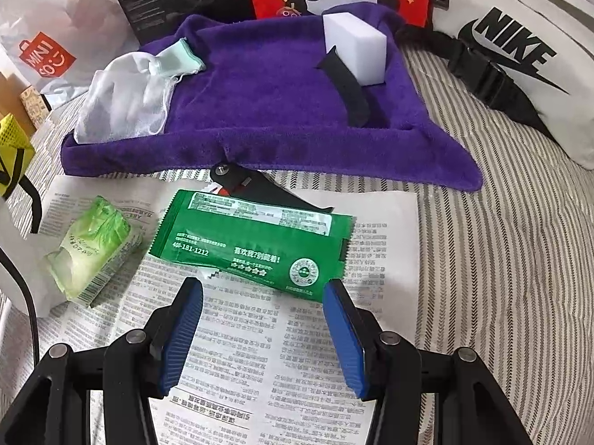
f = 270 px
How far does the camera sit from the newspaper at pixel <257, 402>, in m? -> It's roughly 0.124 m from the lens.
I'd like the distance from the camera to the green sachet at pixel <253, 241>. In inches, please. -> About 6.7 in.
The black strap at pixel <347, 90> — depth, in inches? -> Looks like 8.4 in.
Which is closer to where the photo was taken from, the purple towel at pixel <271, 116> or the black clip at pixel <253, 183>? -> Should be the black clip.
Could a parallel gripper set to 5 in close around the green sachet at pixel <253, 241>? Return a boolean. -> True
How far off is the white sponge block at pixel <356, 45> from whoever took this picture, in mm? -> Approximately 189 mm.
